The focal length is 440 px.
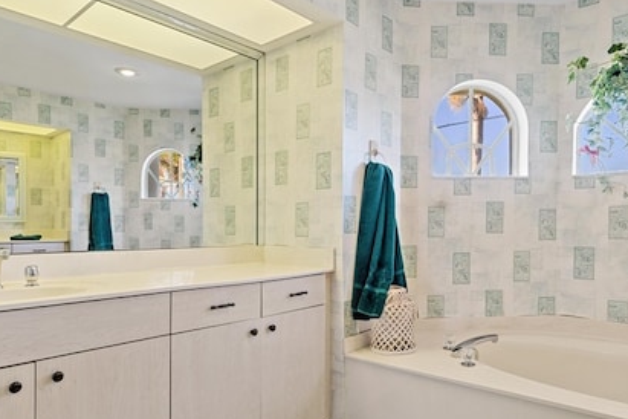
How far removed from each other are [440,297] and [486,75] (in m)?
1.40

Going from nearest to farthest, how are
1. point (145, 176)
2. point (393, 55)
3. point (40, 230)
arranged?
1. point (40, 230)
2. point (145, 176)
3. point (393, 55)

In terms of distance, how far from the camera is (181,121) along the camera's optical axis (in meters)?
2.34

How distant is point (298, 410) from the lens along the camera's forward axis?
2.03 meters

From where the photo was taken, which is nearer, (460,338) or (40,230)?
(40,230)

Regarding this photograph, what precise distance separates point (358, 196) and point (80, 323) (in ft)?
4.65

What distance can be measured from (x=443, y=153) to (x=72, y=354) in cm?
233

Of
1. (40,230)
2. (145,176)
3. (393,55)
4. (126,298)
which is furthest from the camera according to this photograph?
(393,55)

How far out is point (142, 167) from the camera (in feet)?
7.03

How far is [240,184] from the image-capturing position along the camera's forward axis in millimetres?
2517

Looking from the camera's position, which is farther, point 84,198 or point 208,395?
point 84,198

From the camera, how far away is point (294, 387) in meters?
2.01

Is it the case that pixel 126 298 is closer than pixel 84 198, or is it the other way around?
pixel 126 298

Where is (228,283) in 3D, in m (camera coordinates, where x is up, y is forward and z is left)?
(-0.30, 1.75, 0.34)

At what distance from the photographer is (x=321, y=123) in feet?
7.59

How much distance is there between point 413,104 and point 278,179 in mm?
967

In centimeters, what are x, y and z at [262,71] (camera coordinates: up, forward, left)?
(80, 261, 30)

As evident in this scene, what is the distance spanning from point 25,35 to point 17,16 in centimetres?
8

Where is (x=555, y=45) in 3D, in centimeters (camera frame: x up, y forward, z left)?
(102, 277, -150)

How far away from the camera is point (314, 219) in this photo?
235 cm

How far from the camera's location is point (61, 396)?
1.29 m

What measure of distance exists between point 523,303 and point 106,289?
7.82ft

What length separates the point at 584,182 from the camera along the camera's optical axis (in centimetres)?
264
